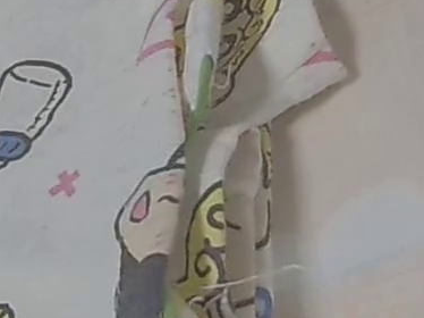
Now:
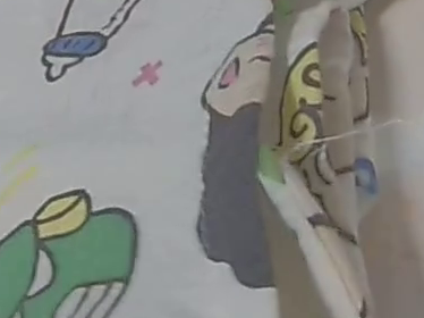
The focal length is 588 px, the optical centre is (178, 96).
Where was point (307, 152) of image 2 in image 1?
[210, 295]
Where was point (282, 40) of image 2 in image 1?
[193, 170]
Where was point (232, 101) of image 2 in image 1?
[142, 244]
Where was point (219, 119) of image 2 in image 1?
[130, 260]
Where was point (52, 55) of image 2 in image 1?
out of view
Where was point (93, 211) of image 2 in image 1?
out of view
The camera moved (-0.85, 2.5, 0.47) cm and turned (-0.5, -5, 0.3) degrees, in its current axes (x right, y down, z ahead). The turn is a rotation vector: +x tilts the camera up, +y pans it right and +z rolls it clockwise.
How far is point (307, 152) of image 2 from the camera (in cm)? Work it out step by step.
In image 1: (210, 295)
Lens distortion: small
Without the rotation = (210, 295) rotated by (0.5, 5, -0.3) degrees = (263, 291)
Parallax in y = 291 − 152 = 139 px
Pixels from centre = 291 − 96 = 195 px
Depth = (focal length × move down − pixels from centre × move ahead) ÷ parallax = (588 × 2.5 − 195 × 0.47) ÷ 139 = (1470 − 91.65) ÷ 139 = 1378.35 ÷ 139 = 9.9 cm
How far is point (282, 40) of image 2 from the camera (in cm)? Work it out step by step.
In image 1: (193, 170)
Lens distortion: small
Without the rotation = (193, 170) rotated by (0.5, 5, -0.3) degrees = (245, 165)
Parallax in y = 165 − 40 = 125 px
Pixels from centre = 165 − 96 = 69 px
Depth = (focal length × move down − pixels from centre × move ahead) ÷ parallax = (588 × 2.5 − 69 × 0.47) ÷ 125 = (1470 − 32.43) ÷ 125 = 1437.57 ÷ 125 = 11.5 cm
